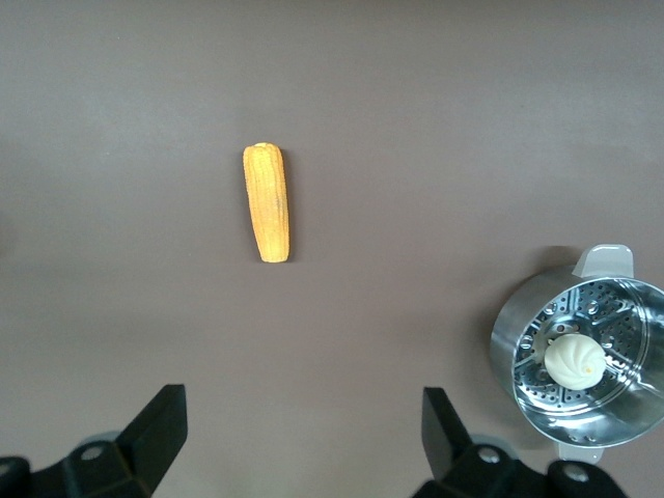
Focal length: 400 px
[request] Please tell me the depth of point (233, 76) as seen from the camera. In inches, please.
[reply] 20.5 inches
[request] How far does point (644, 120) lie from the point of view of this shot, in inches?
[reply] 21.1 inches
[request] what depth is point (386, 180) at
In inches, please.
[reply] 21.6 inches
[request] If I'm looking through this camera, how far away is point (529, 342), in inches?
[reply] 23.1 inches
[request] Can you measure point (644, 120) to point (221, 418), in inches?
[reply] 29.0 inches
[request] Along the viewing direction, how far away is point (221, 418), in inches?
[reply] 24.1 inches
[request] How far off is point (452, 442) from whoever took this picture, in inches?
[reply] 4.5 inches
